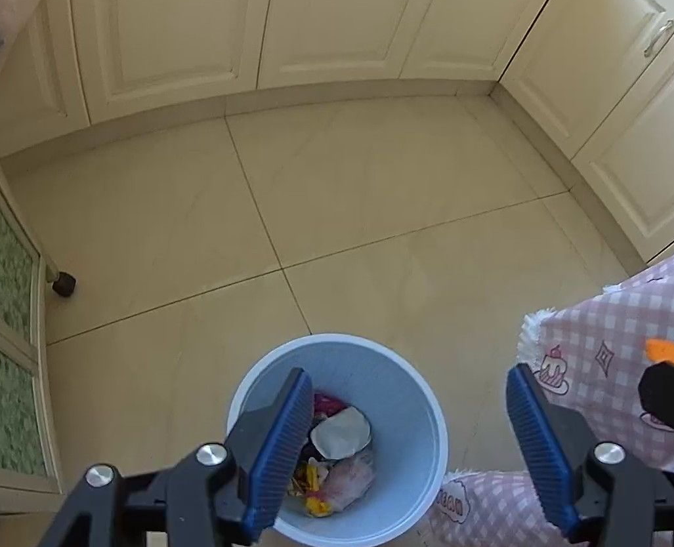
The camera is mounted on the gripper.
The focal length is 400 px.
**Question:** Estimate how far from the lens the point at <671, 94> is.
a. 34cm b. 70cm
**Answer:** b

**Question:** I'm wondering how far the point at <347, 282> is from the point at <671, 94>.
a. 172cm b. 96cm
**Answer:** b

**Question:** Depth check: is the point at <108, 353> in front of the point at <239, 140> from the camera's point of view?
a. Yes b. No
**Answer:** a

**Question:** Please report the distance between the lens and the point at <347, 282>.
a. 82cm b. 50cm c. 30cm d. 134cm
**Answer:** a

